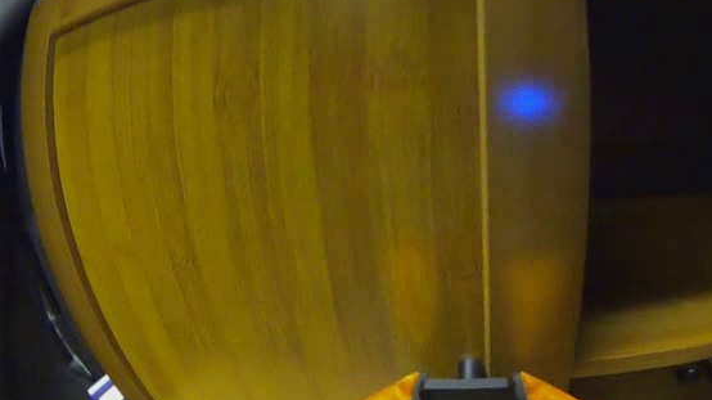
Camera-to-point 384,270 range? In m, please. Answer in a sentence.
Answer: The camera is separated from point 384,270 by 0.143 metres.
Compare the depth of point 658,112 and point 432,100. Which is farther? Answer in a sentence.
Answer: Checking point 658,112 against point 432,100, the farther from the camera turns out to be point 658,112.
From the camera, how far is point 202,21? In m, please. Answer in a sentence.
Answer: In this image, the depth of point 202,21 is roughly 0.133 metres.
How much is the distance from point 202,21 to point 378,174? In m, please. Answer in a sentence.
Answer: As the crow flies, point 202,21 to point 378,174 is 0.093 metres.
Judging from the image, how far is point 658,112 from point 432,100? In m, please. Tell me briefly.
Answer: Straight-line distance, point 658,112 to point 432,100: 0.386 metres.
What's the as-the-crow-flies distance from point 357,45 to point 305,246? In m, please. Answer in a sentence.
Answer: A string stretched from point 357,45 to point 305,246 would measure 0.080 metres.
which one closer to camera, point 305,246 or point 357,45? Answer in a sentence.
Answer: Comparing point 305,246 and point 357,45, the smaller distance from the camera belongs to point 357,45.
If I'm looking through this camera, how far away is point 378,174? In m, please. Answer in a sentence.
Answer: The distance from the camera to point 378,174 comes out to 0.132 metres.
